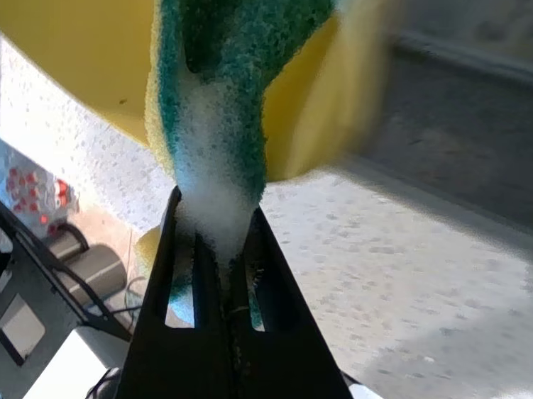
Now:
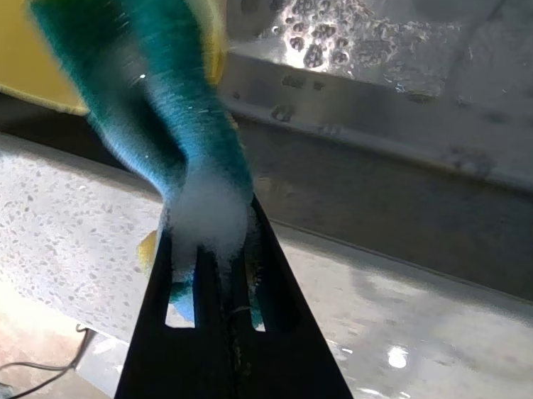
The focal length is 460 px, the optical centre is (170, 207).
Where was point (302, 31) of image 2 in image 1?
out of view
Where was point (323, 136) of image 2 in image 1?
[494, 70]
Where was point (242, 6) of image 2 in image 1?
out of view
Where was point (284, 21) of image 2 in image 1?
out of view
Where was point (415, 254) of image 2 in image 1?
out of view
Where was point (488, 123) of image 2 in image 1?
out of view
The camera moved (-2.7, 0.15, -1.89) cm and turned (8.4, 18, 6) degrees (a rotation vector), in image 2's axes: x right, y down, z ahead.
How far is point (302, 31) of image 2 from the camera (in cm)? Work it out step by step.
Same point in image 1: out of view, so can't triangulate
Depth ≈ 37.0 cm
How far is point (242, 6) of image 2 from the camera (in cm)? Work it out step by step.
Same point in image 1: out of view, so can't triangulate
Depth ≈ 38.2 cm
